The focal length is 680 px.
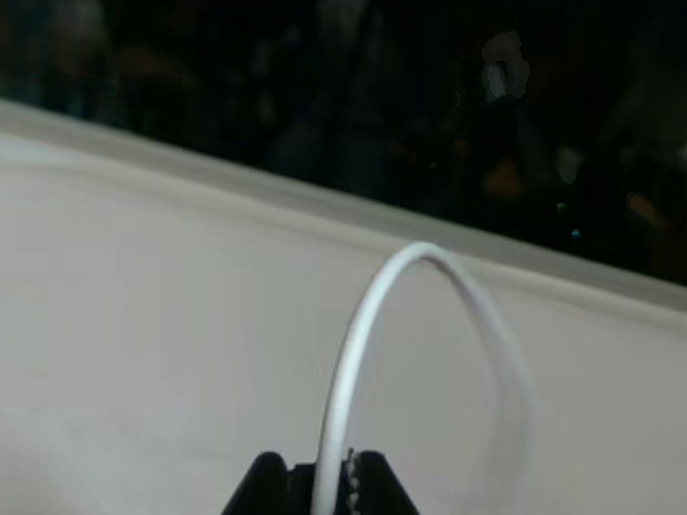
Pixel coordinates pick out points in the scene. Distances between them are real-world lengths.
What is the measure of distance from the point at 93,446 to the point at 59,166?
0.237 metres

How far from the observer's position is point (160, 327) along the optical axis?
0.523 meters

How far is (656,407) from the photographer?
0.617m

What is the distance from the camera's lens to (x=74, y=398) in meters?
0.537

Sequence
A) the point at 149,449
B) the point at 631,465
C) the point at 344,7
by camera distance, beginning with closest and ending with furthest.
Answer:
the point at 149,449, the point at 631,465, the point at 344,7

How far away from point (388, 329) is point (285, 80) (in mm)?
424

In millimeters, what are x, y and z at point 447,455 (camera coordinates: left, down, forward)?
(-91, 175, 606)

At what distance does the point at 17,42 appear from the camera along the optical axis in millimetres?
796

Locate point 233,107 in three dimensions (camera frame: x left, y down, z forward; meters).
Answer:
(0.140, -0.189, 0.853)

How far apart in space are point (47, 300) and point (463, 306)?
32.2 centimetres

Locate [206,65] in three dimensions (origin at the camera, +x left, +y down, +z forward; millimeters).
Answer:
(170, -237, 832)

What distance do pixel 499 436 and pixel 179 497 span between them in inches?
11.22

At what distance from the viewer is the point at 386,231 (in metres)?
0.517

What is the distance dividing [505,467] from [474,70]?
0.489m

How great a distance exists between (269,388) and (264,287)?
3.55 inches

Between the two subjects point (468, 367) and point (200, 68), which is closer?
point (468, 367)

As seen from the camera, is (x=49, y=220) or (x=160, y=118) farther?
(x=160, y=118)

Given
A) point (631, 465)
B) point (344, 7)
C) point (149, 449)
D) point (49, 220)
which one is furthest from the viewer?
point (344, 7)

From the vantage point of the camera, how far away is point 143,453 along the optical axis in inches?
22.22

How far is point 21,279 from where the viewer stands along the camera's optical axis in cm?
49.5

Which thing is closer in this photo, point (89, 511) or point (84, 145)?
point (84, 145)

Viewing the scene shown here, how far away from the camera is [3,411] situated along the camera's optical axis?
53.3cm

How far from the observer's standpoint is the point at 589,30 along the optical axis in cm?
80.9
